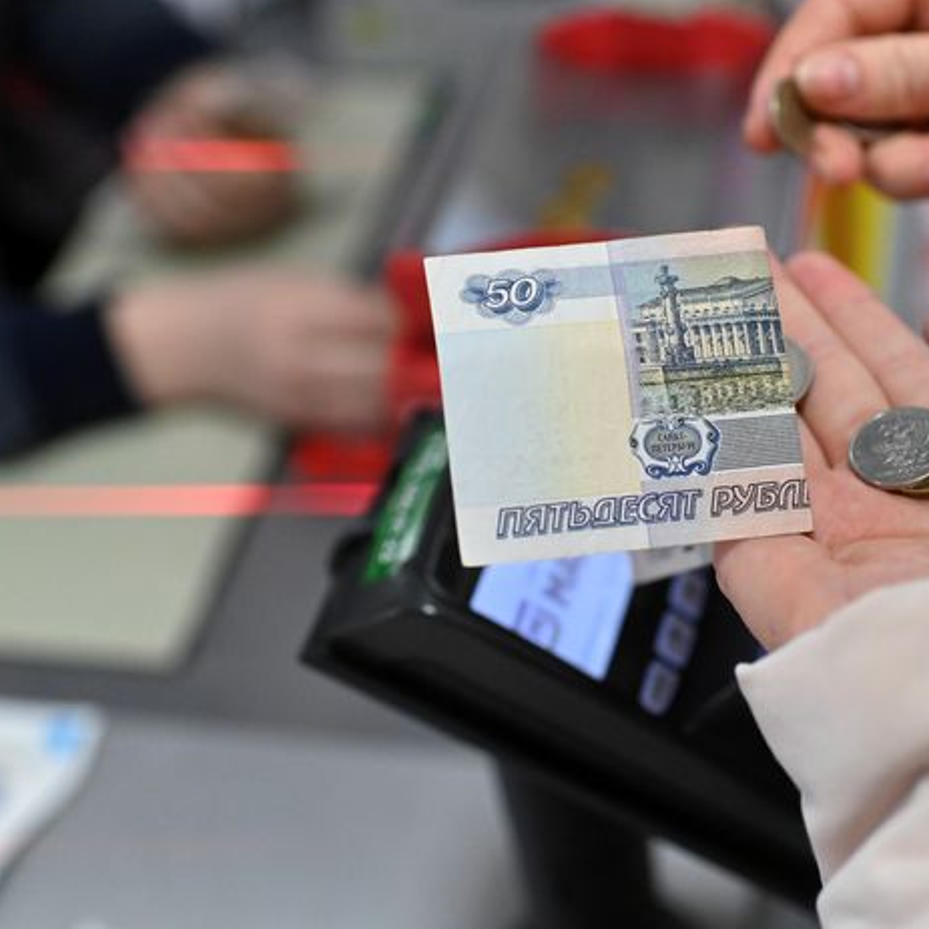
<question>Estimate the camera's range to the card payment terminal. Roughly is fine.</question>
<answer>47 cm.</answer>
